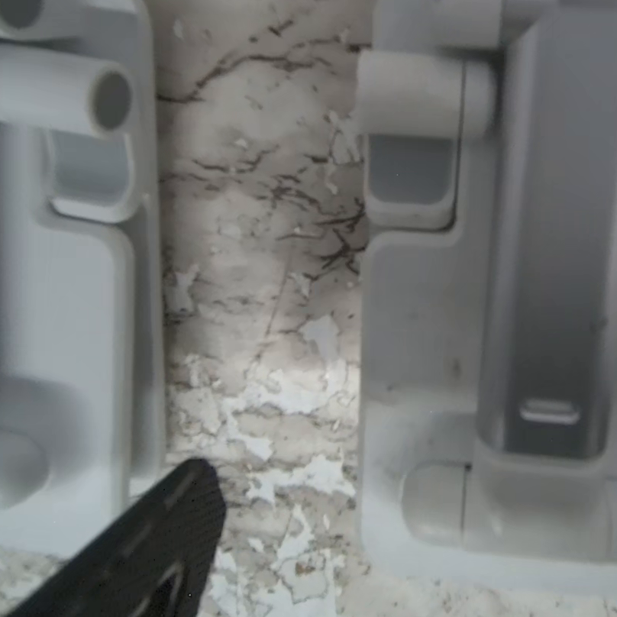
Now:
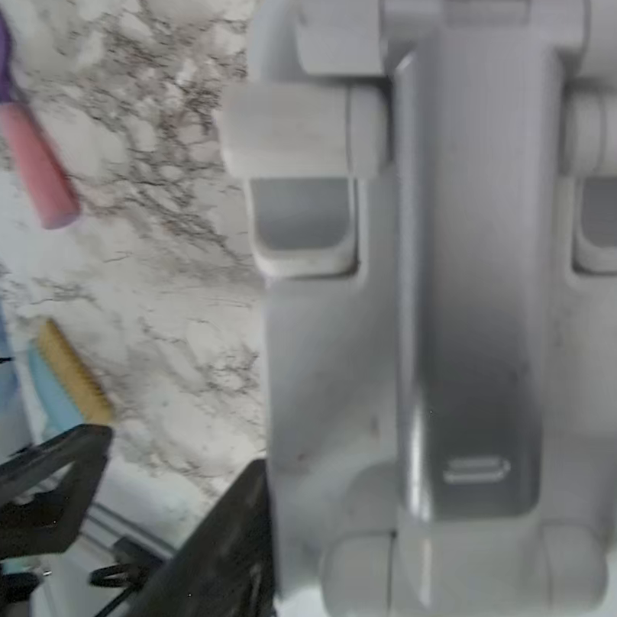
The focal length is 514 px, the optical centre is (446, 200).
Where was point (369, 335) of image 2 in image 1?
moved
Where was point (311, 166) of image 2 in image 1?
moved
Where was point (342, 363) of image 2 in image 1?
moved
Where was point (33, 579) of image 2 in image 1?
out of view
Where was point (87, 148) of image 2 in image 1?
out of view
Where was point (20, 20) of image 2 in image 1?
out of view
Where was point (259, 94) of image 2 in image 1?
moved
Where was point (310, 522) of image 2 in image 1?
moved
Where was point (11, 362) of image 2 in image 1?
out of view
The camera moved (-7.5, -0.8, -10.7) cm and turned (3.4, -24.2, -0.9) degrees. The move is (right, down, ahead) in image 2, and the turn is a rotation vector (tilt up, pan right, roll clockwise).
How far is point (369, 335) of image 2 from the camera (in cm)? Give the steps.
In image 1: it moved, so can't triangulate
Depth ≈ 7.6 cm
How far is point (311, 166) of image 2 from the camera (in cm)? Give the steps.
In image 1: it moved, so can't triangulate
Depth ≈ 6.7 cm
